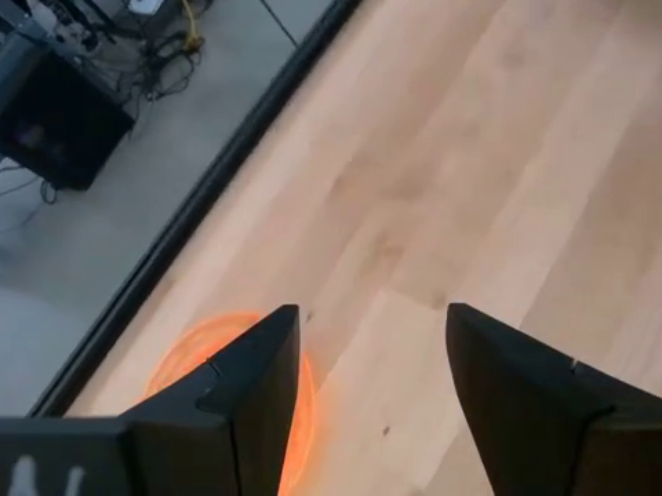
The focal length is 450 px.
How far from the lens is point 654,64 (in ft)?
1.013

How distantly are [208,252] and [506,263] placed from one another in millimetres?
258

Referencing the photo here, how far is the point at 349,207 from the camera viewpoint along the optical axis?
0.367 meters

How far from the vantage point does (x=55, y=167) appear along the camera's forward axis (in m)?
2.117

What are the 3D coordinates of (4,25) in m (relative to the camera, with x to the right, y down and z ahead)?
(-1.677, -1.145, 2.279)

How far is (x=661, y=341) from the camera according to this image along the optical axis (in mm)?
235

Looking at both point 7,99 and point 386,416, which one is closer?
point 386,416

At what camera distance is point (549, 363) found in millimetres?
74

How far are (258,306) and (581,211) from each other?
0.242 metres

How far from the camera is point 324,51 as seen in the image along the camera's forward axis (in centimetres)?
47.4

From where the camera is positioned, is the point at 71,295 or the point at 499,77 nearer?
the point at 499,77

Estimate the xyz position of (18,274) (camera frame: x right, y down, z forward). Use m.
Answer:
(-1.536, 0.132, 2.170)

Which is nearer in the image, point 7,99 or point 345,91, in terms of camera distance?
point 345,91

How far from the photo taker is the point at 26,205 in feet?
8.017

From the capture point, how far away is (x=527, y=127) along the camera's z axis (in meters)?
0.329

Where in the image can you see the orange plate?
(195, 364)

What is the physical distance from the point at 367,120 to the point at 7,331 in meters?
2.240

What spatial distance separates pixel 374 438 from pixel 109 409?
241mm
